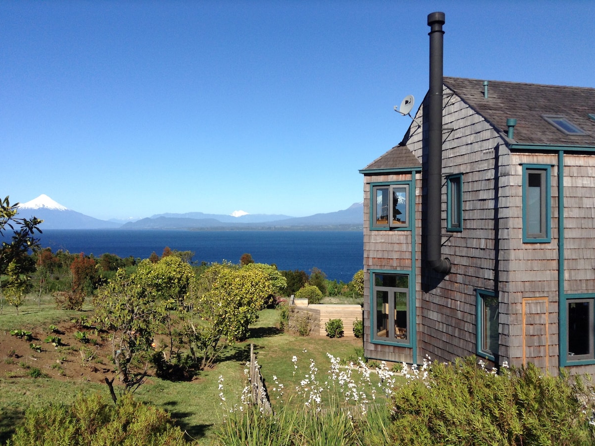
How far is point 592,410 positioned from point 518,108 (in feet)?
27.5

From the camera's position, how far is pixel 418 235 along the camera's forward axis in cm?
1233

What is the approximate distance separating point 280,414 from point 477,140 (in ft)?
26.4

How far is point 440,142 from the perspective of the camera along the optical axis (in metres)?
11.2

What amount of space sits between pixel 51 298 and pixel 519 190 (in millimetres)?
25460

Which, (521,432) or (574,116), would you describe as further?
(574,116)

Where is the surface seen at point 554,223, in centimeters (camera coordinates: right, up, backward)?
(581, -1, -919)

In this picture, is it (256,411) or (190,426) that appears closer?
(256,411)

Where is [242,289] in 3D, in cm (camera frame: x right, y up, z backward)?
(-215, -261, -1587)

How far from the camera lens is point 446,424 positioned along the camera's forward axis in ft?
15.0

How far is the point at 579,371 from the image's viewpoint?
30.4ft

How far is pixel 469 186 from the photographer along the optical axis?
10.6 metres

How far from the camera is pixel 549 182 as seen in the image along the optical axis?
30.1ft

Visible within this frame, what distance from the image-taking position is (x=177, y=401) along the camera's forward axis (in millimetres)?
10716

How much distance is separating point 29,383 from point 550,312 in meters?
12.4

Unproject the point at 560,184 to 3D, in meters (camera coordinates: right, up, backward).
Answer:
(5.94, 0.86, -9.18)

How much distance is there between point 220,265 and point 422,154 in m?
15.1

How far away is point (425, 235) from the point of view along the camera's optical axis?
12.0 m

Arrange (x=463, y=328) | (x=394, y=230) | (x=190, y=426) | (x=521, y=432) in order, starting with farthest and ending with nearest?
(x=394, y=230) → (x=463, y=328) → (x=190, y=426) → (x=521, y=432)

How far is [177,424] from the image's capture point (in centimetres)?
895

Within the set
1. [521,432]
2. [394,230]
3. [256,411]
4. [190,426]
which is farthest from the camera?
[394,230]

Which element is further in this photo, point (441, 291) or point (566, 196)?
point (441, 291)

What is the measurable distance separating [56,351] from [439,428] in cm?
1236
